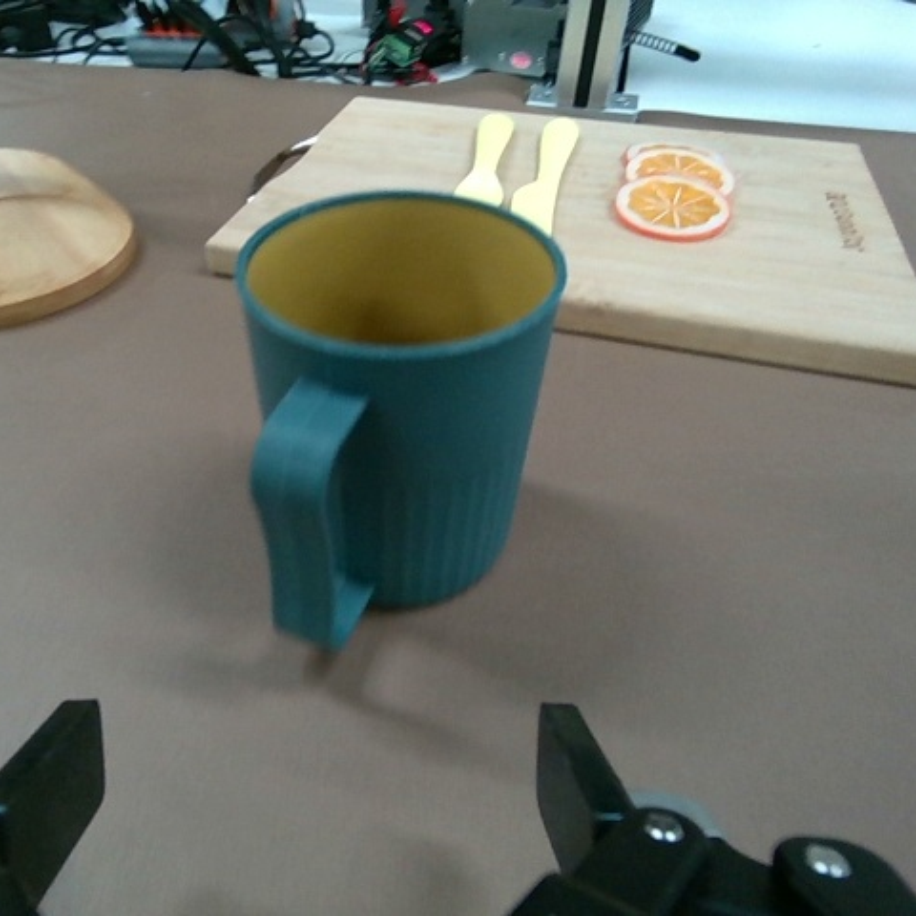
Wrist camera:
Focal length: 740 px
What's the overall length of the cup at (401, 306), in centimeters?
approx. 12.1 cm

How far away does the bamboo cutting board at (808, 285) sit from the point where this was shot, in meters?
approx. 0.330 m

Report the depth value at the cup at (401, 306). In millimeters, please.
approx. 233 mm

